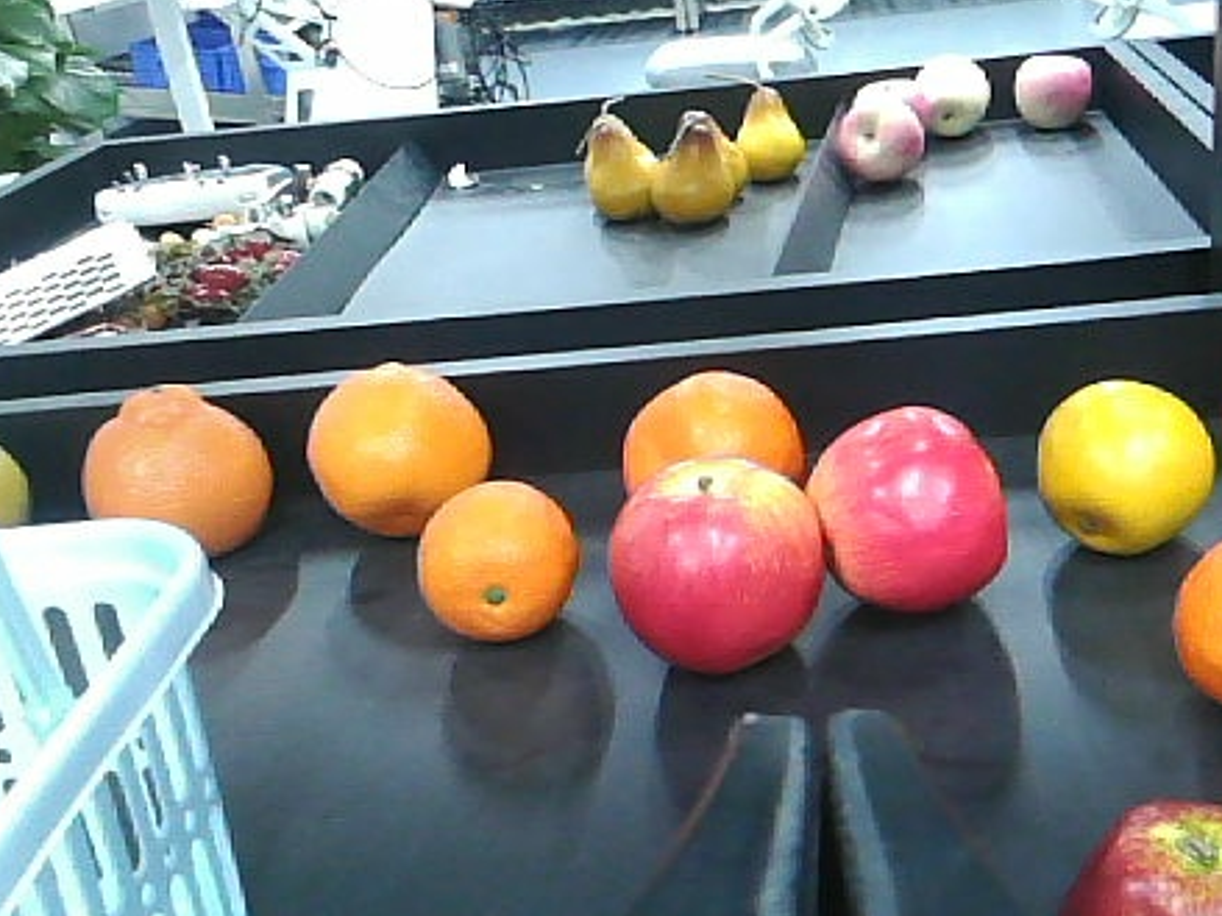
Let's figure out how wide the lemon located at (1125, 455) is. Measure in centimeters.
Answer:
Maybe 8.0 centimeters.
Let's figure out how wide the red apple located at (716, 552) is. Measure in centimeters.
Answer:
Maybe 9.1 centimeters.
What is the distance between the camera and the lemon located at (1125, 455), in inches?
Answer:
Around 24.9 inches.
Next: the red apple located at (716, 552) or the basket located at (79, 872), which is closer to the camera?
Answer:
The basket.
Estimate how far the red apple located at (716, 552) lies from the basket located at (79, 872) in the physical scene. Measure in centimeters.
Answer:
That's roughly 27.1 centimeters.
